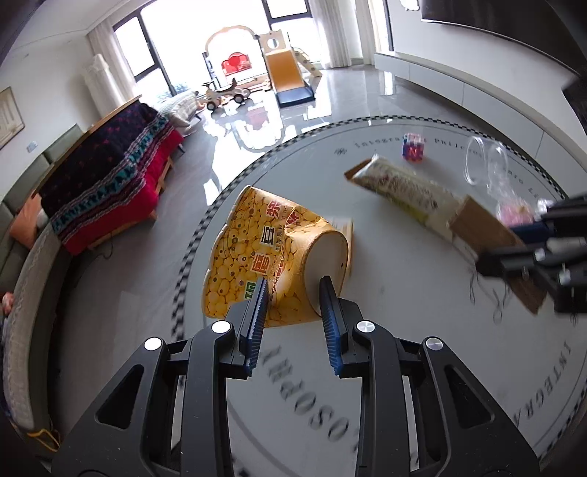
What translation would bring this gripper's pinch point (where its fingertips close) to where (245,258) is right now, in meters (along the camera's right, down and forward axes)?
(-0.029, -0.020, 0.005)

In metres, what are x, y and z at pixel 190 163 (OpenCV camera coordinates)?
(-0.783, -0.538, 1.532)

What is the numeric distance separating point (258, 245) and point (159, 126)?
67.00 inches

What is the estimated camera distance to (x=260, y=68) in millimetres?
2328

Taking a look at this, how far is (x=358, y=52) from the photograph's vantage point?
2552mm

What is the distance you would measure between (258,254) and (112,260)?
1424 mm

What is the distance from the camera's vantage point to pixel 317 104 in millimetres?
1774

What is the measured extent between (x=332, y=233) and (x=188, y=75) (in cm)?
373.2

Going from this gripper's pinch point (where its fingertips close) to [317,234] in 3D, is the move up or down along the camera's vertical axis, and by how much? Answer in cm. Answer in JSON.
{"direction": "up", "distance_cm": 3.5}

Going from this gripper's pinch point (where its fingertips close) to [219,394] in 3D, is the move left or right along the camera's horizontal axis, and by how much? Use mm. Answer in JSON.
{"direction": "left", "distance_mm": 21}

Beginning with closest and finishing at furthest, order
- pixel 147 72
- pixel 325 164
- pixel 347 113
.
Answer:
pixel 325 164 → pixel 347 113 → pixel 147 72

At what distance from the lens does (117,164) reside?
32.47 inches

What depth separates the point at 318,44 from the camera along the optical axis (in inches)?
94.62

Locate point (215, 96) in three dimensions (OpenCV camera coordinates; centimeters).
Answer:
(-93.3, -162.6, 221.0)

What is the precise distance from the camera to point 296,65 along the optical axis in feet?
6.49

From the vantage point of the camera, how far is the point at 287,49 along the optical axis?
194.6cm

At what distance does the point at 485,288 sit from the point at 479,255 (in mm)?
152

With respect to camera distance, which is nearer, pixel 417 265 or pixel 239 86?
pixel 417 265

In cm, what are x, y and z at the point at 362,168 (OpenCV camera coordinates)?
(9.7, -9.3, 30.6)

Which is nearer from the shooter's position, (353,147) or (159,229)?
(353,147)

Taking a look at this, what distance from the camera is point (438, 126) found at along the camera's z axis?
1.425 feet

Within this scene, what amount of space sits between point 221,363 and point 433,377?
6.8cm

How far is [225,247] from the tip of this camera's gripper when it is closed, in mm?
54

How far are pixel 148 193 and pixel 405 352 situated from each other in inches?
51.22

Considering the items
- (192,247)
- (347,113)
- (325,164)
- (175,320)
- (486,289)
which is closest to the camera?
(486,289)

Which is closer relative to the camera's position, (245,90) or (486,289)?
(486,289)

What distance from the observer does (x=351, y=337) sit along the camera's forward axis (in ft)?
0.25
